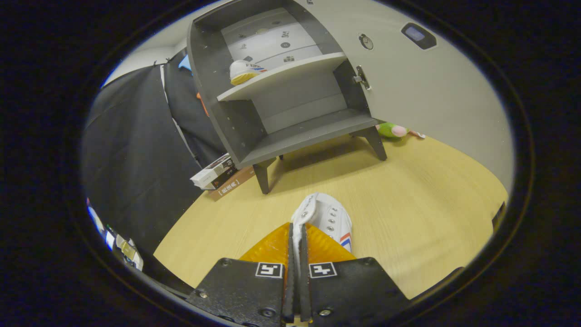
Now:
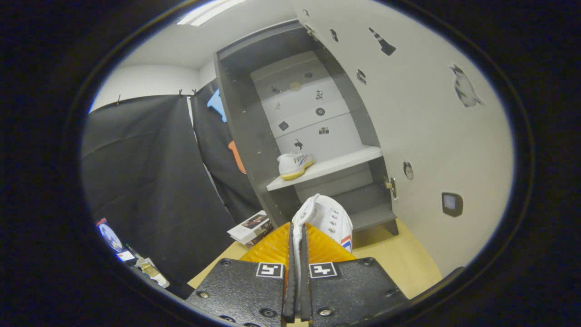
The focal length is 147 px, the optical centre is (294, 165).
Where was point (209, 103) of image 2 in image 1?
[181, 64]
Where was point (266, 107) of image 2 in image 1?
[231, 49]
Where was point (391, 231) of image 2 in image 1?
[376, 156]
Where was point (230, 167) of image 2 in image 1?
[198, 115]
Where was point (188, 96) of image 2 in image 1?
[161, 65]
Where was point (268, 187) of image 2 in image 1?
[218, 97]
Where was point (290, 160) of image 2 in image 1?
[240, 64]
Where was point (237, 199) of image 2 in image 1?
[206, 150]
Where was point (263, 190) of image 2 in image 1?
[214, 100]
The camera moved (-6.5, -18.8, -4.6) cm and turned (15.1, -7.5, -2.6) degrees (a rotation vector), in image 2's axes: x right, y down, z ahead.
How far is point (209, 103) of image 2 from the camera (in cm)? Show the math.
Same point in image 1: (181, 64)
Lens distortion: too large to triangulate
Depth ~ 91.0 cm
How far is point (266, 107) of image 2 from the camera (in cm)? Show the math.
Same point in image 1: (231, 49)
Lens distortion: too large to triangulate
Depth ~ 60.7 cm
